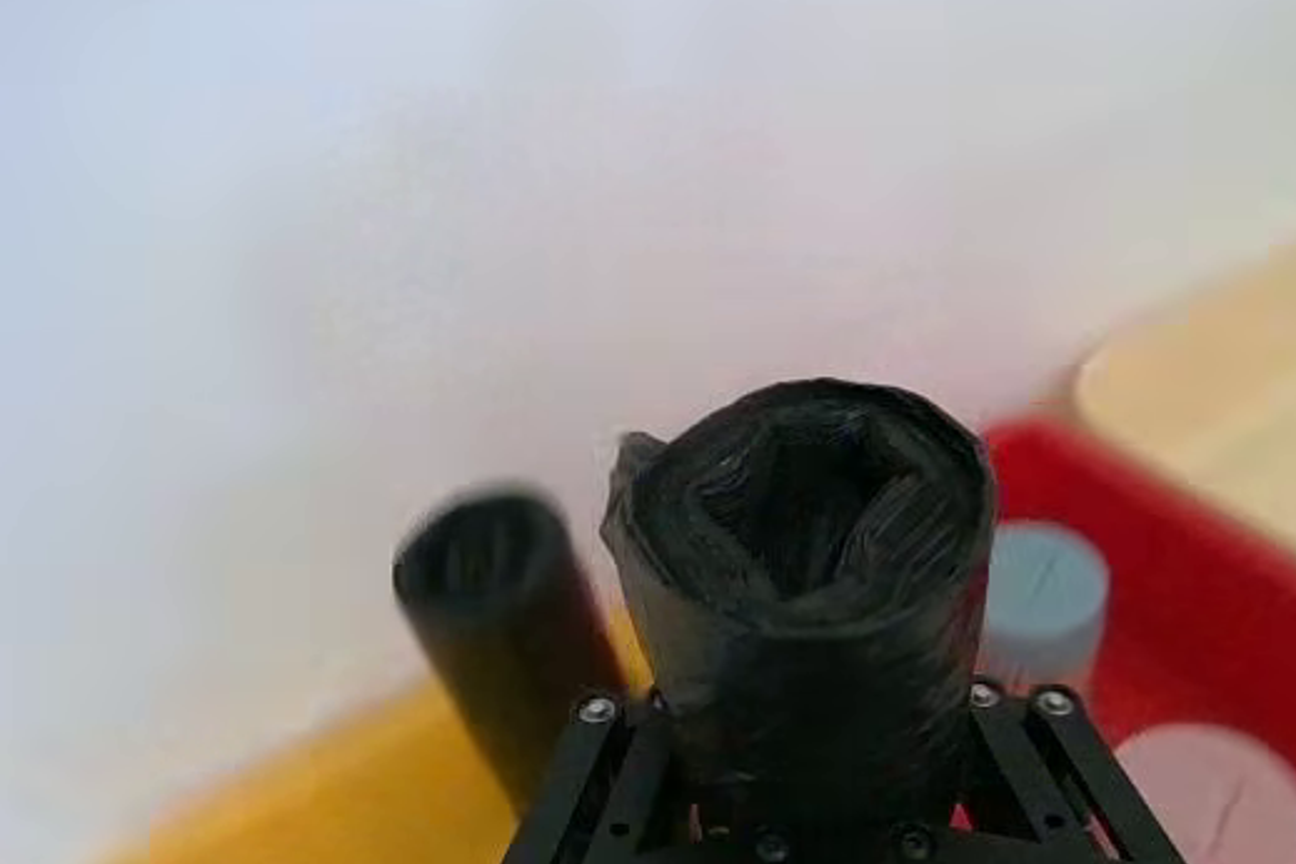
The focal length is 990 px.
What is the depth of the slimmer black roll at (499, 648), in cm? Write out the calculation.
Real size ~ 3.9 cm
Edge pixels: (440, 678), (592, 602)
Size in the image = sqrt((592 - 440)**2 + (678 - 602)**2) = 170 px
Depth = focal length * real size / size in the image = 990 * 3.9 / 170 = 22.7 cm
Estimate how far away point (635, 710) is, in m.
0.152
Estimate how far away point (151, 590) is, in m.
0.251
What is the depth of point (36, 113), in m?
0.201
